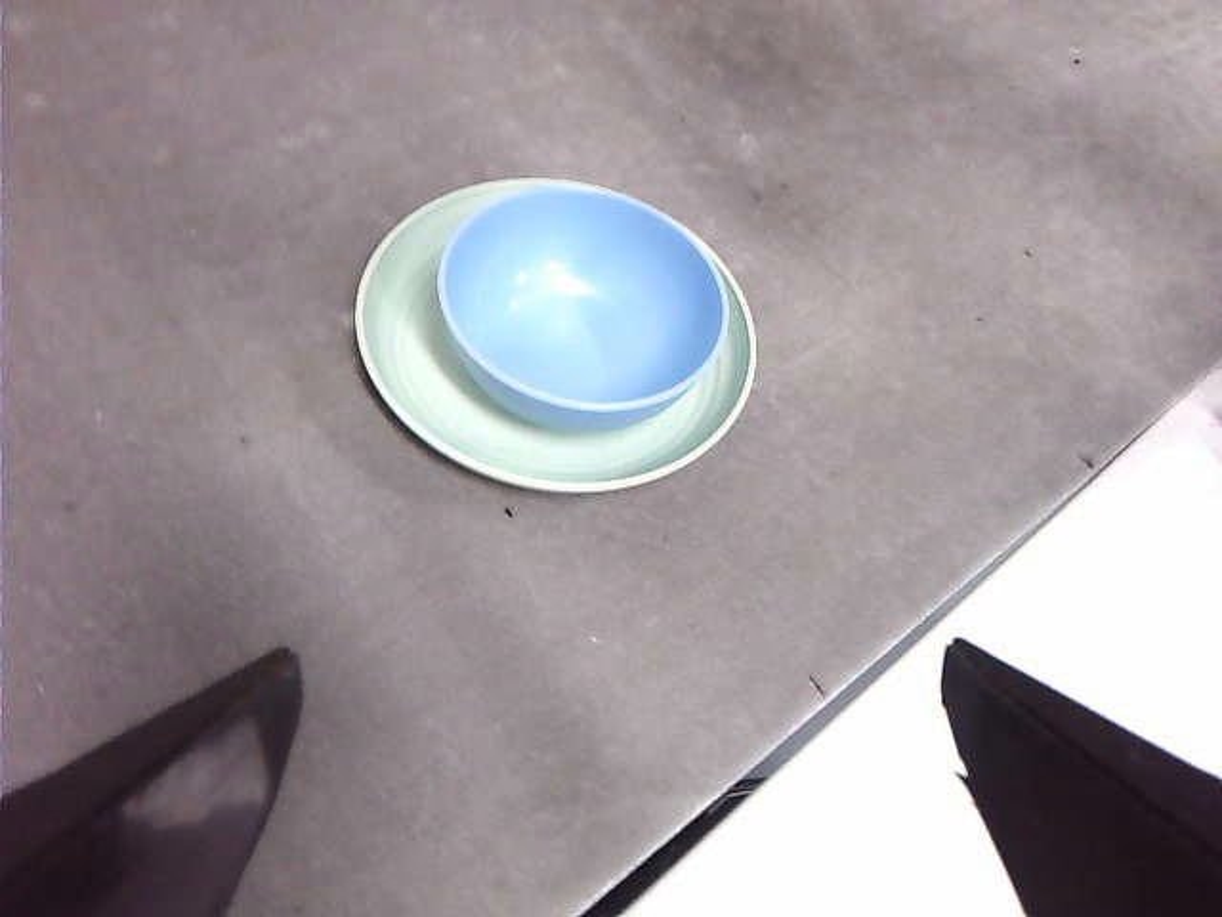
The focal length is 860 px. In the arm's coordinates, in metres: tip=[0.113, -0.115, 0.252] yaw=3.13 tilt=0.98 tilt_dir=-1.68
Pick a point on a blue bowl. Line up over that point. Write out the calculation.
Blue bowl: at (583, 304)
Going straight down, the gripper lands: below the image
Error right in the image ~ 0.006 m
Error up in the image ~ 0.287 m
Image right, in the arm's axes = (cos(yaw), sin(yaw)) = (cos(3.13), sin(3.13)) = (-1.000, 0.012)
Image up, in the arm's axes = (-sin(yaw), cos(yaw)) = (-0.012, -1.000)
Move = error right * image right + error up * image up = 0.006 * (-1.000, 0.012) + 0.287 * (-0.012, -1.000) = (-0.009, -0.287) m
Target = tip + move = (0.113, -0.115) + (-0.009, -0.287) = (0.104, -0.402) m
Distance to move = sqrt((-0.009)**2 + (-0.287)**2) = 0.287 m
Already lined up (within 0.02 m)? 0.287 >= 0.02, so no
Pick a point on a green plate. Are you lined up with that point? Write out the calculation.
Green plate: at (417, 373)
Going straight down, the gripper lands: below the image
Error right in the image ~ -0.075 m
Error up in the image ~ 0.234 m
Image right, in the arm's axes = (cos(yaw), sin(yaw)) = (cos(3.13), sin(3.13)) = (-1.000, 0.012)
Image up, in the arm's axes = (-sin(yaw), cos(yaw)) = (-0.012, -1.000)
Move = error right * image right + error up * image up = -0.075 * (-1.000, 0.012) + 0.234 * (-0.012, -1.000) = (0.072, -0.235) m
Target = tip + move = (0.113, -0.115) + (0.072, -0.235) = (0.185, -0.350) m
Distance to move = sqrt(0.072**2 + (-0.235)**2) = 0.246 m
Lined up (within 0.02 m)? 0.246 >= 0.02, so no
